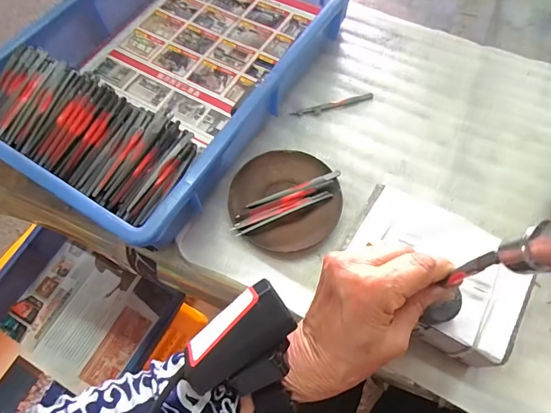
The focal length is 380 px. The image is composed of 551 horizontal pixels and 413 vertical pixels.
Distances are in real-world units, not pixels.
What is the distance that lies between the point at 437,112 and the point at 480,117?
0.049 metres

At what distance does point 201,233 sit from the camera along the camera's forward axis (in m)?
0.384

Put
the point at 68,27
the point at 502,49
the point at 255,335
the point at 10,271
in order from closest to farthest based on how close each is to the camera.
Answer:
the point at 255,335
the point at 68,27
the point at 502,49
the point at 10,271

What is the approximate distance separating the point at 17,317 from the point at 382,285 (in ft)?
2.151

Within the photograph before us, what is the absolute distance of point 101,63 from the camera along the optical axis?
487 mm

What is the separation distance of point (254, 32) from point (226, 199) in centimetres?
26.4

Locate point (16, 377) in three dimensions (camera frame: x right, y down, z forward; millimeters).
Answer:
(-415, 274, 606)

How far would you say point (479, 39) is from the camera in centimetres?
50.6

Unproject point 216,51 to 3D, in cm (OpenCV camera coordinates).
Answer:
(-7.9, -20.8, 49.5)

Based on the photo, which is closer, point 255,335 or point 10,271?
point 255,335

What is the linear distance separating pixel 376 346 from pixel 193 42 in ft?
1.469

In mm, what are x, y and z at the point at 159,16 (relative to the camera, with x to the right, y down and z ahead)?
(-165, -270, 524)

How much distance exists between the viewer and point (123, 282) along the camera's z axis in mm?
657

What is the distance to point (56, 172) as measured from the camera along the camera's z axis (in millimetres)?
376

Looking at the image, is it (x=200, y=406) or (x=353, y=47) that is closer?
(x=200, y=406)

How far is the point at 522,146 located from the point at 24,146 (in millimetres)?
538

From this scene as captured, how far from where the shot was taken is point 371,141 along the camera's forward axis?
435 mm

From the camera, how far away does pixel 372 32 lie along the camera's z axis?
0.512 metres

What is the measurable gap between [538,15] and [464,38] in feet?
0.424

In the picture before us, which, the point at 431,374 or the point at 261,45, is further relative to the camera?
the point at 261,45

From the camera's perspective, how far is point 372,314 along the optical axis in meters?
0.217

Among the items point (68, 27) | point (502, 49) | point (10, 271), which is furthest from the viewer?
point (10, 271)

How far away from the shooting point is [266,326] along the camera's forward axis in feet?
0.720
